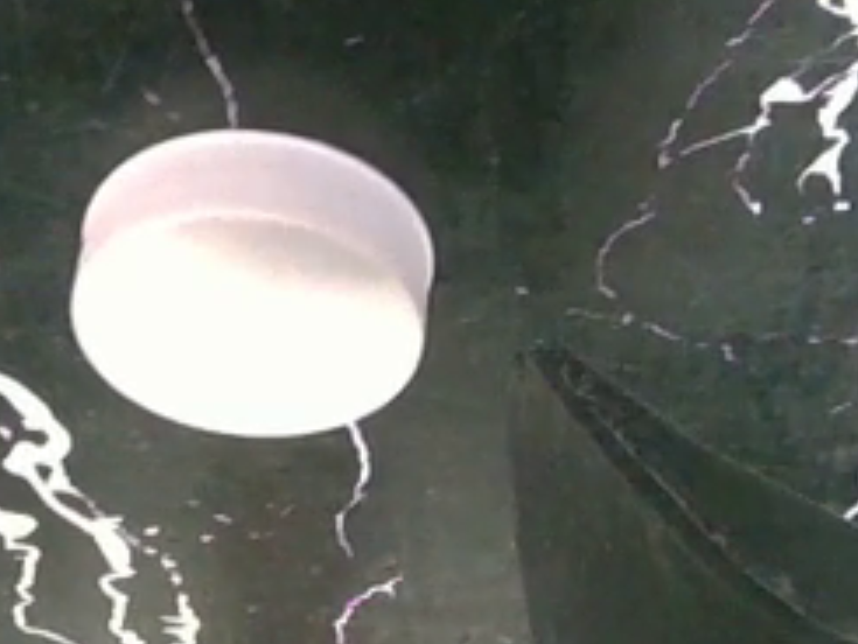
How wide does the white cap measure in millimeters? Around 37mm
